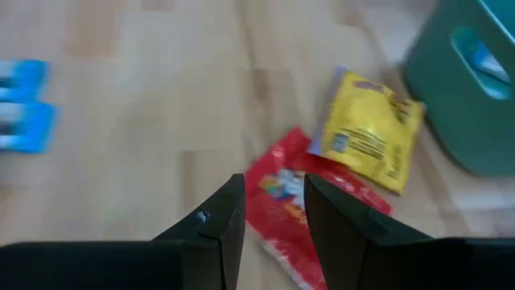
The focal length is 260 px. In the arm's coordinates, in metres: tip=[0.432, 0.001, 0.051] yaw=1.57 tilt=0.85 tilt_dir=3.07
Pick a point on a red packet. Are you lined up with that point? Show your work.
Red packet: pixel (294, 202)
Going straight down, the gripper lands at: (266, 215)
Offset right in the image ≈ 0.017 m
Offset up in the image ≈ 0.008 m
Image right, in the arm's axes = (cos(yaw), sin(yaw)) = (cos(1.57), sin(1.57)) = (0.001, 1.000)
Image up, in the arm's axes = (-sin(yaw), cos(yaw)) = (-1.000, 0.001)
Move = offset right * image right + offset up * image up = 0.017 * (0.001, 1.000) + 0.008 * (-1.000, 0.001) = (-0.008, 0.017) m
Goal = tip + move = (0.432, 0.001) + (-0.008, 0.017) = (0.424, 0.018) m
Length of the move = sqrt((-0.008)^2 + 0.017^2) = 0.019 m
Lined up (within 0.02 m)? 0.019 < 0.02, so yes
